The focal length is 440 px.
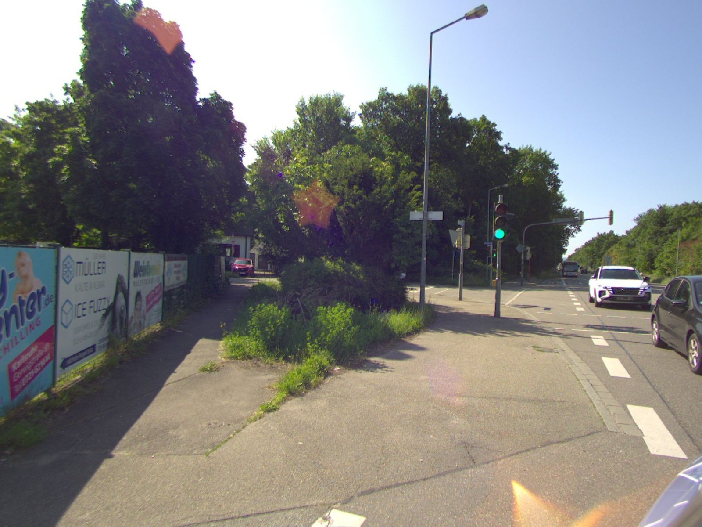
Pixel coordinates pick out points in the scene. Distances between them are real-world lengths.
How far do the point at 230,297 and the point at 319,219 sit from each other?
5638 millimetres

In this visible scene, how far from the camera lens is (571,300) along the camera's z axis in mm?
20138

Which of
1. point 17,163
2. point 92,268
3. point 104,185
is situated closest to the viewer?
point 92,268

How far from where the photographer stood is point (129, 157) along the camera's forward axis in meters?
13.5

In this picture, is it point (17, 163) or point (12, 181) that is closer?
point (17, 163)

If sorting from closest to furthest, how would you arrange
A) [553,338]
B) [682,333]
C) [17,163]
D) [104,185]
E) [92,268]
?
1. [92,268]
2. [682,333]
3. [553,338]
4. [104,185]
5. [17,163]

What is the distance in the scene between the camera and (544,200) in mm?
60561

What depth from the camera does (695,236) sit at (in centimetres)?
7508

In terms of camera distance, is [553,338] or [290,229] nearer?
[553,338]

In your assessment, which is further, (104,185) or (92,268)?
(104,185)

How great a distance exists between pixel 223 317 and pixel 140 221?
5.51 metres

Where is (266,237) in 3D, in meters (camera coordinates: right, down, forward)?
(-2.79, -0.81, 14.27)

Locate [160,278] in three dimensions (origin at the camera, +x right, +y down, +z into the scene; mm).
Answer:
(-4047, 306, 9212)

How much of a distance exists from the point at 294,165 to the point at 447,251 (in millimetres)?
32656

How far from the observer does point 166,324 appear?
9.33 meters

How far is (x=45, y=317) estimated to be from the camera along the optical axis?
4342mm

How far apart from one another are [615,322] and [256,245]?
13.7 metres

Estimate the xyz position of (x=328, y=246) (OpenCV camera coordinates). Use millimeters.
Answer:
(-702, -512, 13651)

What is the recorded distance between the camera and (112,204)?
1440cm

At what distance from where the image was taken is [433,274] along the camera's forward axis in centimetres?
4070

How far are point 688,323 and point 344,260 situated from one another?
868 centimetres

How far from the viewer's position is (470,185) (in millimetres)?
50529

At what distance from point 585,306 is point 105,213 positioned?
58.0ft
